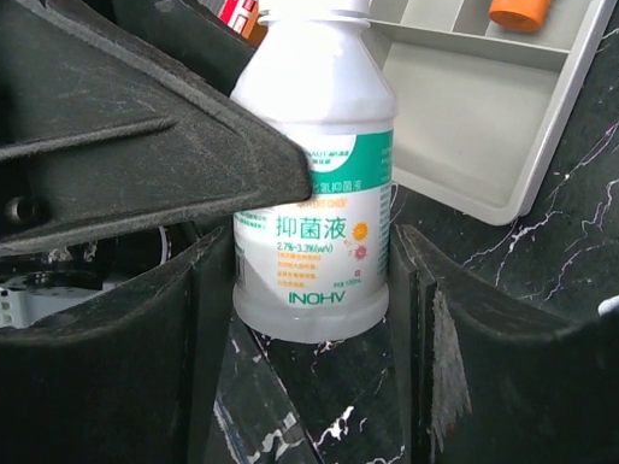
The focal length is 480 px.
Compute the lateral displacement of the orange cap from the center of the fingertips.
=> 101 millimeters right
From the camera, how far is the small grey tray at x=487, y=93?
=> 277 millimeters
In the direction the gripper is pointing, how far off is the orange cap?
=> 133 millimeters
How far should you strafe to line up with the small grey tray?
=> 97 millimeters right
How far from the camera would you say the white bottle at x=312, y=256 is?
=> 116 millimeters
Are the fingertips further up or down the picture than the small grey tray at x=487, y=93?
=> down
